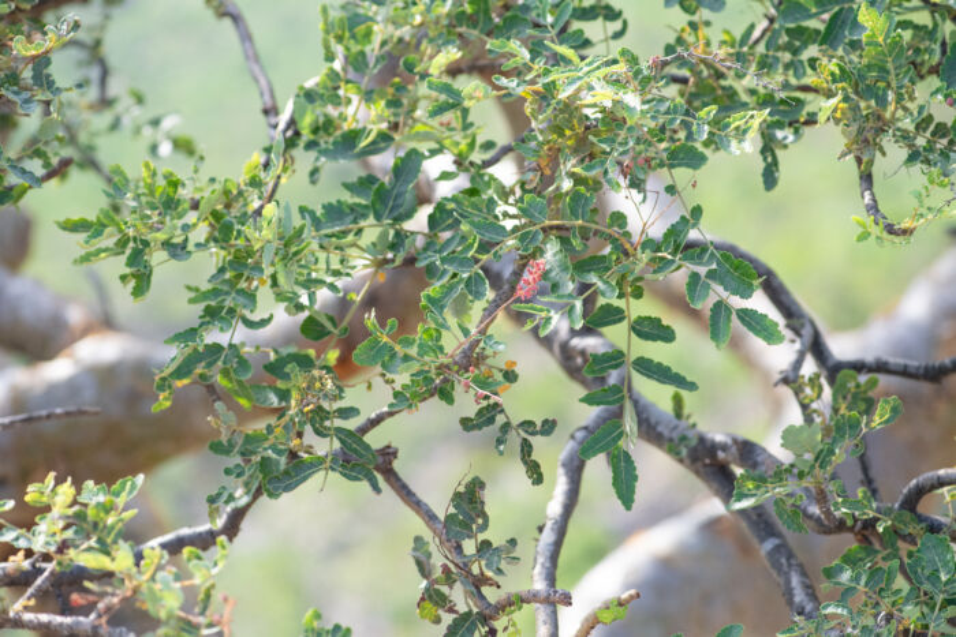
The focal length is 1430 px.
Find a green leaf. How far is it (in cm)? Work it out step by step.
Pixel: (398, 190)
Opposite edges: (383, 220), (417, 149)
Size in pixels = sqrt((417 - 383)**2 + (220 - 149)**2) = 79 px
Real size ~ 4.1 cm
Distance from the camera = focal length * real size / size in pixels = 1430 * 4.1 / 79 = 74.2 cm
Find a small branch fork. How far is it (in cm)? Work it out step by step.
Pixel: (874, 203)
Opposite edges: (856, 157), (895, 235)
Size in pixels = sqrt((895 - 856)**2 + (235 - 157)**2) = 87 px
Real size ~ 4.2 cm
Distance from the camera = focal length * real size / size in pixels = 1430 * 4.2 / 87 = 69.0 cm
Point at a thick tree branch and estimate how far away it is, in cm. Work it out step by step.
Pixel: (667, 439)
Opposite edges: (489, 268), (817, 611)
Size in pixels = sqrt((817 - 489)**2 + (611 - 268)**2) = 475 px
Real size ~ 28.9 cm
Distance from the camera = focal length * real size / size in pixels = 1430 * 28.9 / 475 = 87.0 cm
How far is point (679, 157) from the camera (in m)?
0.669
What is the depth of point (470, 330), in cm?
69.2
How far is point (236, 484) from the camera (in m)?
0.728
